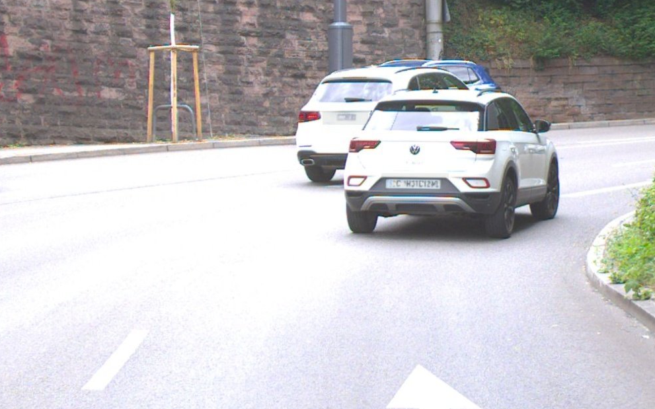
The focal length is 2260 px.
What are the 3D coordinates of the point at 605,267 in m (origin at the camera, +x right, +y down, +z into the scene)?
(2.60, 0.59, 21.18)

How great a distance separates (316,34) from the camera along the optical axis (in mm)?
48161

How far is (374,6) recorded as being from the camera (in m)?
49.3

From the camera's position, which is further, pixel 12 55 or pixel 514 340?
pixel 12 55

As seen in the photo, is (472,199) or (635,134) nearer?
(472,199)

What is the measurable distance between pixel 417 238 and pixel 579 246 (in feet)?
5.73

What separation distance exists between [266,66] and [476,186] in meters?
24.4

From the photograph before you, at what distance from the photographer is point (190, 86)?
140 feet

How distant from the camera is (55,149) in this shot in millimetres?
38926

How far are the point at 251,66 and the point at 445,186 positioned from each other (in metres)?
23.9

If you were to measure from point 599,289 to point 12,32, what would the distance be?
24.7 m

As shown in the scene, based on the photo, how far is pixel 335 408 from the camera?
1178 centimetres

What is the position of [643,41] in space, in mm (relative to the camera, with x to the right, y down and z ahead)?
(7533, -3855, 53771)

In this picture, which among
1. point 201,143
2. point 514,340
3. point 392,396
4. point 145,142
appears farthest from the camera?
point 145,142

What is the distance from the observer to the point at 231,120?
152 ft

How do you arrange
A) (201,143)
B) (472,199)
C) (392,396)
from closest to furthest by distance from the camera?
1. (392,396)
2. (472,199)
3. (201,143)

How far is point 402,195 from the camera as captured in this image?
77.1 feet

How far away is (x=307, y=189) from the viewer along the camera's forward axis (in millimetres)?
30865

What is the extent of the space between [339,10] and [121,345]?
3452cm

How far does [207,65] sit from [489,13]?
29.0 feet

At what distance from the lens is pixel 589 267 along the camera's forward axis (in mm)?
21249

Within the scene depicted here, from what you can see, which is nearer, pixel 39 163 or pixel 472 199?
pixel 472 199

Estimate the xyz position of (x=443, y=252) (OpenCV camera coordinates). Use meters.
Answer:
(1.18, 0.47, 22.85)
